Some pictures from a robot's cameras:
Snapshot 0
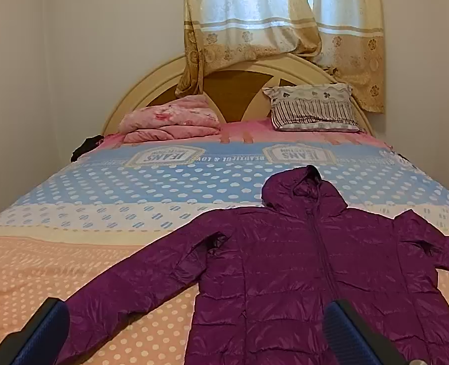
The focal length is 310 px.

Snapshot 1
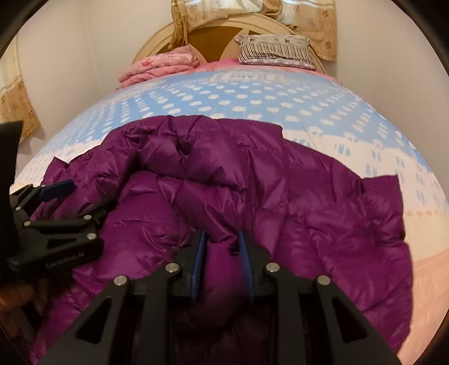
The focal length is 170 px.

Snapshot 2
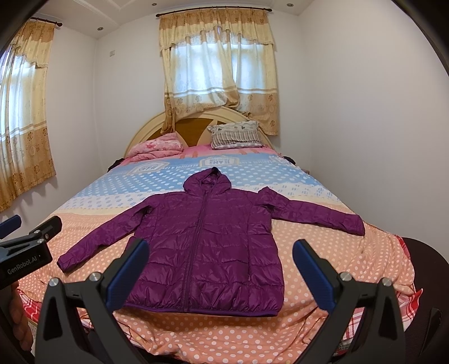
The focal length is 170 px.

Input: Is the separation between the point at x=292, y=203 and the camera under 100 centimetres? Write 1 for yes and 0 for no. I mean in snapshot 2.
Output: 1
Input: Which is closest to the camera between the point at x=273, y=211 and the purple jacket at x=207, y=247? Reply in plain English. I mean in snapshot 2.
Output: The purple jacket at x=207, y=247, it seems.
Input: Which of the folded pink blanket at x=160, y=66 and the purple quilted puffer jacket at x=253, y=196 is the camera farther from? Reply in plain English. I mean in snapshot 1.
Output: The folded pink blanket, by depth.
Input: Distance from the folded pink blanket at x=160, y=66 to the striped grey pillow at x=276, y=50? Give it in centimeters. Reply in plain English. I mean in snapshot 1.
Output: Around 82 centimetres.
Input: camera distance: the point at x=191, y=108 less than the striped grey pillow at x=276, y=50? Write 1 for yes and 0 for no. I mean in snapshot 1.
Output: 1
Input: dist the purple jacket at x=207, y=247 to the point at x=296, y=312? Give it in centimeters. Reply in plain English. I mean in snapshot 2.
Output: Roughly 27 centimetres.
